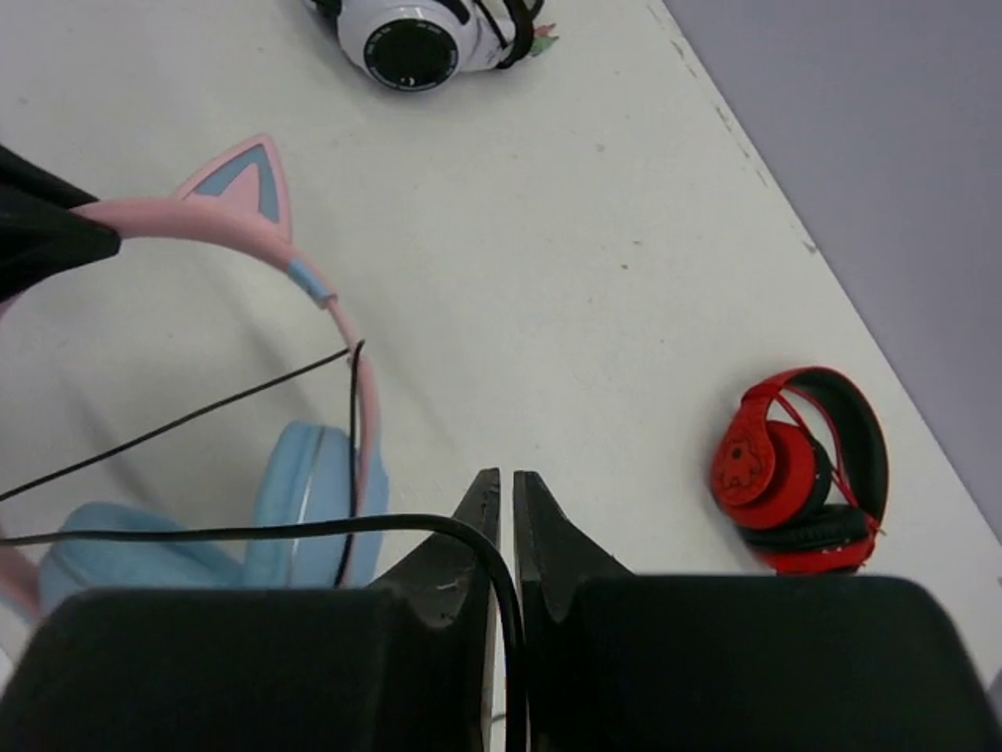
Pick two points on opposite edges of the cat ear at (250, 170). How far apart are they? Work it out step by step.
Physical span: about 3.4 cm
Edge pixels: (236, 207), (264, 135)
Span in the image = sqrt((264 - 236)^2 + (207 - 135)^2) = 77 px
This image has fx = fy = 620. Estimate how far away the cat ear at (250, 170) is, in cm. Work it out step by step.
Distance = focal length * physical span / span in the image = 620 * 3.4 / 77 = 27.4 cm
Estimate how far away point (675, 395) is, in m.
0.51
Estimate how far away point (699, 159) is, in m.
0.57
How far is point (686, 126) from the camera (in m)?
0.57
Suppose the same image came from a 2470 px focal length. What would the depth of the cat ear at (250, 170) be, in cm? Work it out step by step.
Distance = focal length * physical span / span in the image = 2470 * 3.4 / 77 = 109.1 cm
